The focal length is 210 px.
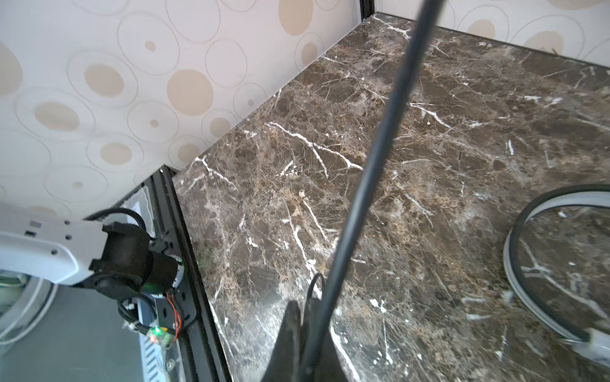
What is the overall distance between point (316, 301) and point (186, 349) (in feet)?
1.198

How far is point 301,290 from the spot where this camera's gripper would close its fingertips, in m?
0.246

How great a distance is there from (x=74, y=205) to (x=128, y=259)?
0.402m

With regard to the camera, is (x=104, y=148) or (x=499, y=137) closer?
(x=499, y=137)

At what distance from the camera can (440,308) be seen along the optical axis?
0.259 metres

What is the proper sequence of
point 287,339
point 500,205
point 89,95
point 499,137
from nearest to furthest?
point 287,339
point 500,205
point 499,137
point 89,95

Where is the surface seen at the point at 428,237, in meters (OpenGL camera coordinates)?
(0.173, -0.065, -0.299)

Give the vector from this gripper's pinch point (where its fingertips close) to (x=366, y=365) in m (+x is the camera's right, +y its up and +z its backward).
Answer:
(0.075, -0.149, -0.163)

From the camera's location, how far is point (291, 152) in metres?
0.457

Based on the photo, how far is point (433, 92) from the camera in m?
0.410

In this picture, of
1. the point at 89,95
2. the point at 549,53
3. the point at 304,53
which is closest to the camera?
the point at 549,53

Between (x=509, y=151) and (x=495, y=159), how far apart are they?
2.2 centimetres

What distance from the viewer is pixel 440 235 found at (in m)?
0.295

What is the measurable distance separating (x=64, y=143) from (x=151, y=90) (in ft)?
0.661

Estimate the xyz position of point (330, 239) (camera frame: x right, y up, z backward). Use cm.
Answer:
(4.2, -7.7, -34.3)

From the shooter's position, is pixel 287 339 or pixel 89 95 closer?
pixel 287 339

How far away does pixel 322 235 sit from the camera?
1.150 ft

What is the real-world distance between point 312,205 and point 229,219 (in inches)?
6.90

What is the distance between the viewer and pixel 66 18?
0.363 m

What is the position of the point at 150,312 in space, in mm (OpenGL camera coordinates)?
(-282, -213, -391)

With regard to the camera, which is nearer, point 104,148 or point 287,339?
point 287,339

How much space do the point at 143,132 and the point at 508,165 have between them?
725 mm

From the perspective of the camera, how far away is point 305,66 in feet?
2.160

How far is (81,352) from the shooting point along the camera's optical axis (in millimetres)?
394

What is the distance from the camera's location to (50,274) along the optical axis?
0.799ft

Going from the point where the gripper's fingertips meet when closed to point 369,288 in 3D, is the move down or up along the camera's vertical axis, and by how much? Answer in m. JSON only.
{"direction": "down", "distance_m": 0.079}

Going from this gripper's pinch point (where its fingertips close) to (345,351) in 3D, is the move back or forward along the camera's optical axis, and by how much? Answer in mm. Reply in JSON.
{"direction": "forward", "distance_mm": 176}
